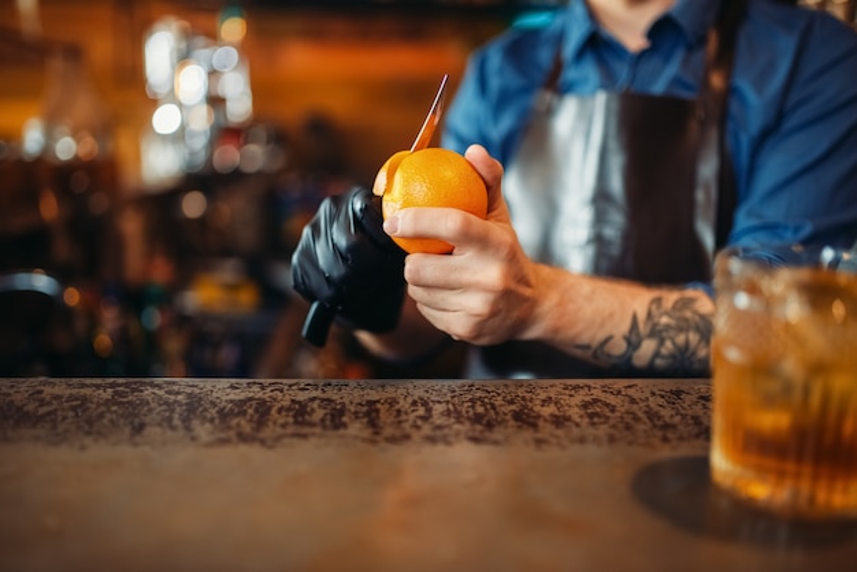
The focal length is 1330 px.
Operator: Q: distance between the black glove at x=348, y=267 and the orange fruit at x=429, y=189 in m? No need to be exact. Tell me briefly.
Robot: Best guess: 0.12 meters.
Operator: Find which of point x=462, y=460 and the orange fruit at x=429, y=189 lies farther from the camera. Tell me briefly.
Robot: The orange fruit at x=429, y=189 is further away.
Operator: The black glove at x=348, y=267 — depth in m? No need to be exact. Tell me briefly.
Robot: Roughly 1.00 meters.
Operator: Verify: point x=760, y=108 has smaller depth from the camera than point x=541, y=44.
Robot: yes
